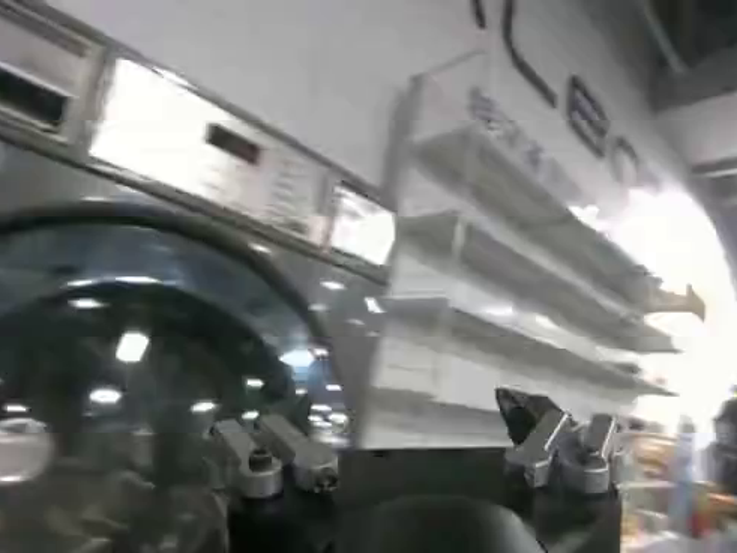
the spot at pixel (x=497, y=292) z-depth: 98.5 in
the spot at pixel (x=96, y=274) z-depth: 19.3 in
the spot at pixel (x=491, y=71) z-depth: 100.0 in
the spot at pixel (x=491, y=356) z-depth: 96.7 in
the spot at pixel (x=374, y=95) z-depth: 77.1 in
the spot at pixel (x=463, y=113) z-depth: 74.0 in
